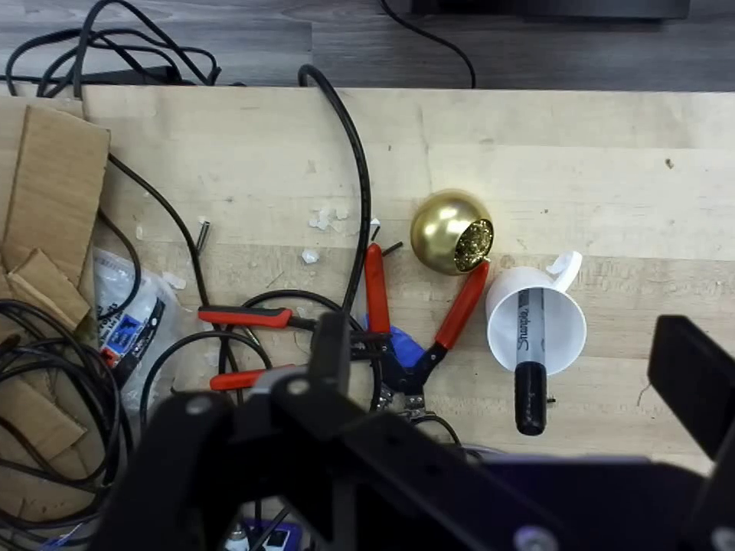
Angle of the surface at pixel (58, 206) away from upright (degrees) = 87
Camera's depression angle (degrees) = 75
